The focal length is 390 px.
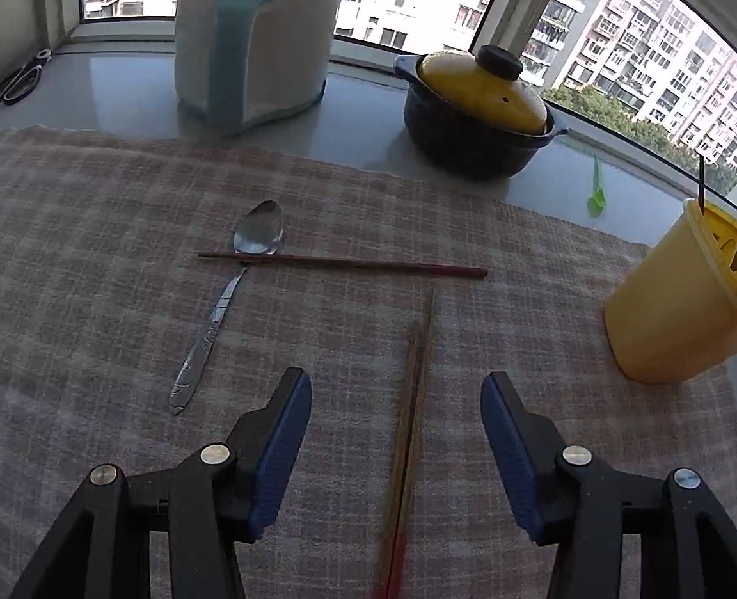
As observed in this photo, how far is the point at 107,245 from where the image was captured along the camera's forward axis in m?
0.24

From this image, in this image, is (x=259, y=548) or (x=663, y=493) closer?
(x=663, y=493)

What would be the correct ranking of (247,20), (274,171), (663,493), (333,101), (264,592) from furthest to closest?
(333,101), (274,171), (247,20), (264,592), (663,493)

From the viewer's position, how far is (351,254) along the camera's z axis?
0.29 m

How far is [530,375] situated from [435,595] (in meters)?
0.17

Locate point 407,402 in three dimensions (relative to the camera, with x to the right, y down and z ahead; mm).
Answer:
(24, 63, 237)

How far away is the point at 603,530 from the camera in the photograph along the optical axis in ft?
0.17

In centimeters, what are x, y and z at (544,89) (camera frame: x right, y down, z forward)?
(26.8, -32.2, 50.3)

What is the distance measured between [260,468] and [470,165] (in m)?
0.36

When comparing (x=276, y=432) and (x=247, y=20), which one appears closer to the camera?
(x=276, y=432)

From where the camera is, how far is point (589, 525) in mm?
54

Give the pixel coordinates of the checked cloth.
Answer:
(40,233)

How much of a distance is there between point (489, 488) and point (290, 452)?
176mm

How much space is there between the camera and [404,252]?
305 mm

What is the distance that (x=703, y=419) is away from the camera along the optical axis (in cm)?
28.2

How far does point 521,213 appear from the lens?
1.214 feet

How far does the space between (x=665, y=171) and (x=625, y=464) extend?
599mm

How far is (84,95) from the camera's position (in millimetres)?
331

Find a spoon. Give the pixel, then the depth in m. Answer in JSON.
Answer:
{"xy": [219, 313], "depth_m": 0.239}
